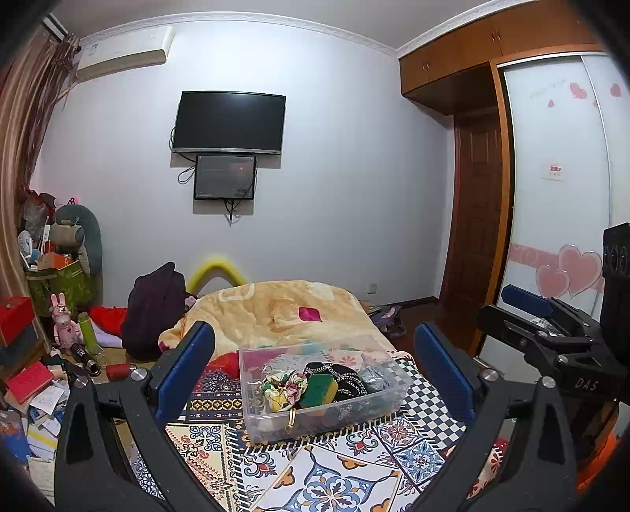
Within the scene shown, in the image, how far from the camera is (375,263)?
205.3 cm

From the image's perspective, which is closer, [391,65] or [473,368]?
[473,368]

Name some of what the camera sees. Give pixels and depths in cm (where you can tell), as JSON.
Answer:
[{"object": "TV", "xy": [228, 122], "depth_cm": 133.9}, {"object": "floral scrunchie", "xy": [282, 384], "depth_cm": 32.0}, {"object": "black chain-strap pouch", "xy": [347, 378]}, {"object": "clear plastic bin", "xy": [388, 400]}, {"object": "yellow blanket", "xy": [272, 307], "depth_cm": 89.6}, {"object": "dark bag", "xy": [152, 307], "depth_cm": 74.7}]

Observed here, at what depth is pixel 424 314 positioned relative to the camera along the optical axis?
218.4 cm

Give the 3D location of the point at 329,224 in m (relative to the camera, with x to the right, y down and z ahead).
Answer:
(0.107, -0.227, 1.823)

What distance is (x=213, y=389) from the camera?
42.5 centimetres

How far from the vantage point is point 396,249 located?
2.109 meters

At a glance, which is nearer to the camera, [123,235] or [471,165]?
[123,235]

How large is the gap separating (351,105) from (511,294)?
1930 millimetres

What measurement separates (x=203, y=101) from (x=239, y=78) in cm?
33.5

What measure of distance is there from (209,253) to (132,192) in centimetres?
72.1

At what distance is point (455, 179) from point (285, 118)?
1742 millimetres

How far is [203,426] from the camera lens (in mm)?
280

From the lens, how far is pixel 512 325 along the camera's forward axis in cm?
10.3

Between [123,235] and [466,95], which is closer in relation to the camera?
[123,235]

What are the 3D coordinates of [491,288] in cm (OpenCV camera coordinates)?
(106.0, 20.6, 117.2)

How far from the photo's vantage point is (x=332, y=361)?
0.449m

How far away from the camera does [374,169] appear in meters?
1.850
